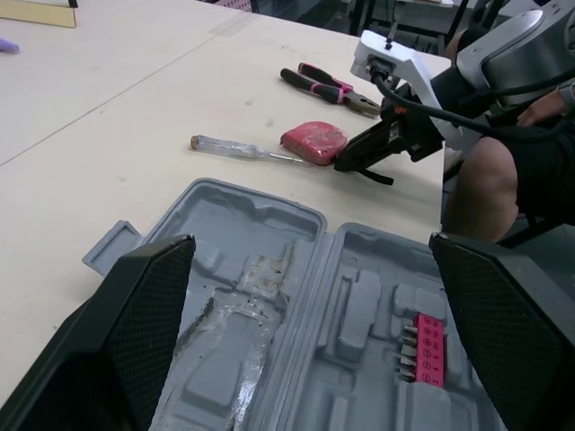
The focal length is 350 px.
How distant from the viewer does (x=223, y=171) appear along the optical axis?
0.343 meters

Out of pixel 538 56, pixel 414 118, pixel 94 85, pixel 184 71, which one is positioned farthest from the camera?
pixel 184 71

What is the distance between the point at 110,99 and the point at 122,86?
3.4 cm

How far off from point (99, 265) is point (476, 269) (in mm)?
216

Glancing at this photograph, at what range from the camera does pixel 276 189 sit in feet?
1.098

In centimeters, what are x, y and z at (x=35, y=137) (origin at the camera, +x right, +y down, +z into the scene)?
(-24.8, -8.0, 34.9)

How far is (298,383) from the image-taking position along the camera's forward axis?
0.196 metres

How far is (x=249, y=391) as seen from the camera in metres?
0.198

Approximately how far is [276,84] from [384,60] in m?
0.243

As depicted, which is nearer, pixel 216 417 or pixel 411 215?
pixel 216 417

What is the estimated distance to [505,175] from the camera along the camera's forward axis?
749 mm

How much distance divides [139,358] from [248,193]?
0.773 ft

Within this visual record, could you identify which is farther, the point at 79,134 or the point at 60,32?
the point at 60,32

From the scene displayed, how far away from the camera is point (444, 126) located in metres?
0.289

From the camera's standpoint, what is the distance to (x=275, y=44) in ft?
1.996

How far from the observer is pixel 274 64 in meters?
0.548

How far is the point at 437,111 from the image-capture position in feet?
0.882

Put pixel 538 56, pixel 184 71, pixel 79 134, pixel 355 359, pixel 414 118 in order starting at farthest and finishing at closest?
pixel 184 71 → pixel 79 134 → pixel 414 118 → pixel 538 56 → pixel 355 359

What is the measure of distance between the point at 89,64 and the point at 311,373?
0.491 m

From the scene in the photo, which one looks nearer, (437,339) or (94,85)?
(437,339)

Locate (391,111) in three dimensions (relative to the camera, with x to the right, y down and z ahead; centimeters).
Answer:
(9.5, -9.5, 31.4)

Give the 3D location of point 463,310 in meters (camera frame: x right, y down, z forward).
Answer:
(0.043, 0.023, 0.085)

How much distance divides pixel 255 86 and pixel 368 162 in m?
0.225
